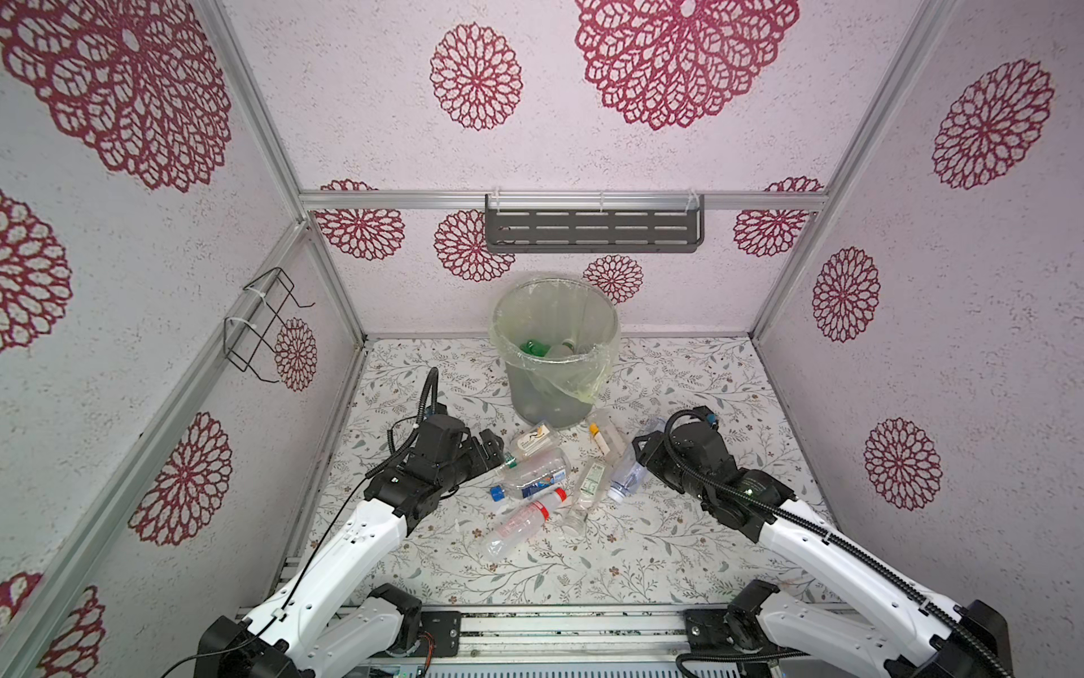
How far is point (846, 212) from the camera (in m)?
0.934
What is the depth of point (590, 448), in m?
1.002
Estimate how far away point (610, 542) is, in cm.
86.2
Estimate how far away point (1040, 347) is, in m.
0.570
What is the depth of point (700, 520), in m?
0.889
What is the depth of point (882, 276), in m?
0.831
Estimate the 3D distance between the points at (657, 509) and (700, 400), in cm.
33.7
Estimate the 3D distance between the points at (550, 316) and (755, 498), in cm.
61.1
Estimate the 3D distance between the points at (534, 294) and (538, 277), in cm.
4.0
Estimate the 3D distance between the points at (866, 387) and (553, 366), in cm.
66.0
